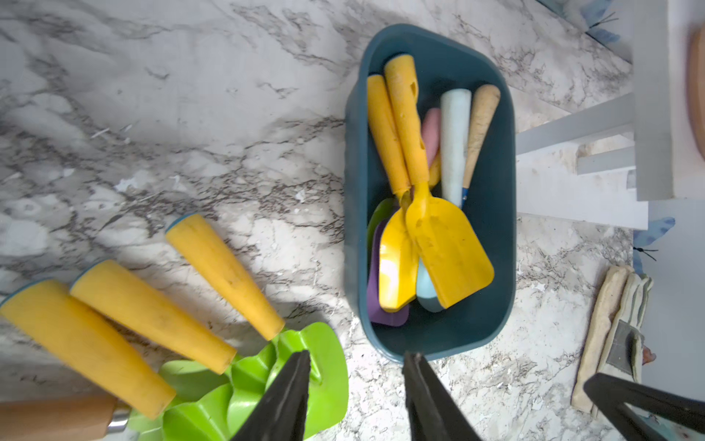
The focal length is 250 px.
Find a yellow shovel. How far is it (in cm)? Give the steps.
Position in the image: (459, 265)
Edges: (385, 80), (468, 295)
Size in the image = sqrt((468 - 385)^2 + (295 - 80)^2) = 230 px
True size ≈ 18.5 cm
Depth = focal length * true size / size in the image = 250 * 18.5 / 230 = 20.1 cm
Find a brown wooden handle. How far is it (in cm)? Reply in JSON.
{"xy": [64, 418], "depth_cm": 14.1}
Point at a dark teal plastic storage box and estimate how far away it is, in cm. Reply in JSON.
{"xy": [451, 66], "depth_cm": 22.6}
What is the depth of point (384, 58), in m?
0.210
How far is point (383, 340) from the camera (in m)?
0.207
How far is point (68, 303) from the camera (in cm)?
14.3
